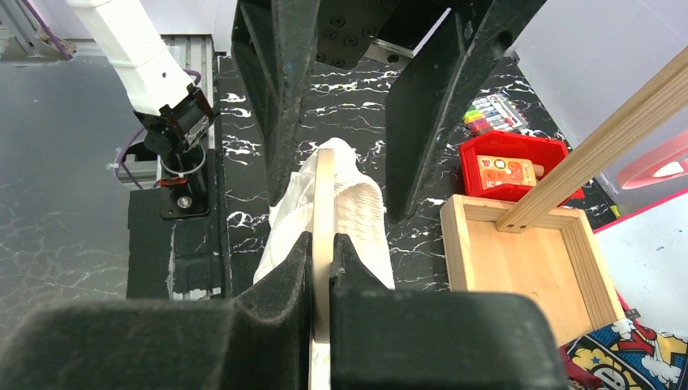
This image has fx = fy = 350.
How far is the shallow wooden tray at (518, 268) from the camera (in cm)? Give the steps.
Actual size ≈ 24.6 cm
Edge pixels: (446, 262), (611, 282)
Size in the image = √((611 − 446)² + (282 − 262)²) = 166 px
Distance from the camera = focal length × actual size / size in the image = 350 × 24.6 / 166 = 51.9 cm
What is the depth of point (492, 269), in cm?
54.8
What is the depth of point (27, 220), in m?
0.48
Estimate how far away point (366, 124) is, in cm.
67.1
